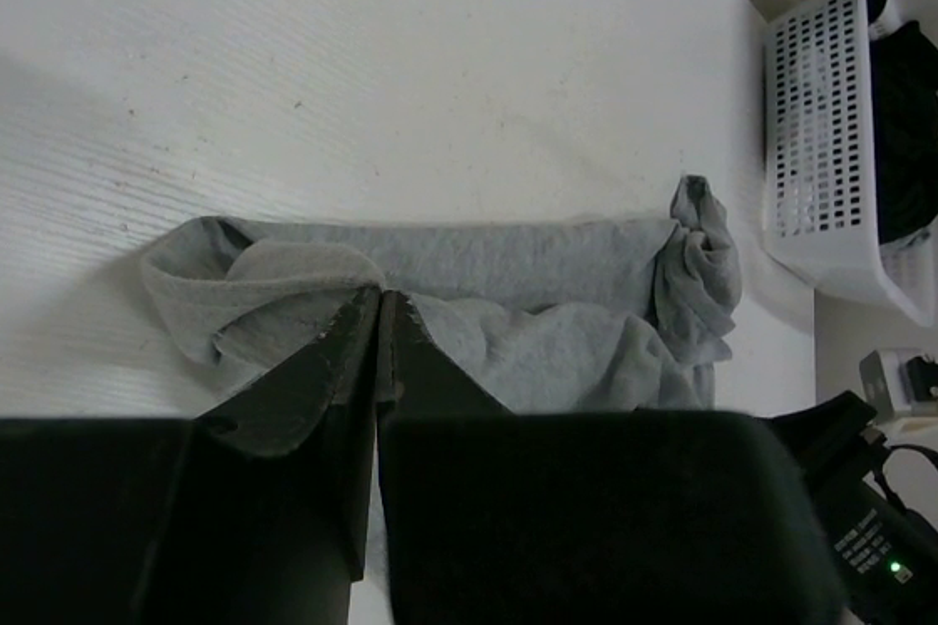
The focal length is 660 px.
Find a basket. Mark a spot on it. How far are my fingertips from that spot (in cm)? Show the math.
Where the fingertips would meet: pixel (378, 305), depth ~ 14.9 cm
Basket: pixel (819, 104), depth ~ 64.1 cm
Forward = object depth - fingertip depth = 64.1 - 14.9 = 49.2 cm
Right of the fingertips ~ 42.2 cm
Down from the fingertips ~ -14.3 cm
Straight-line distance = sqrt(forward**2 + right**2 + down**2) = sqrt(49.2**2 + 42.2**2 + (-14.3)**2) = 66.4 cm
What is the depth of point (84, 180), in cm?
24.1
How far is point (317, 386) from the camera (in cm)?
8.9
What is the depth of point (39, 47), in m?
0.235
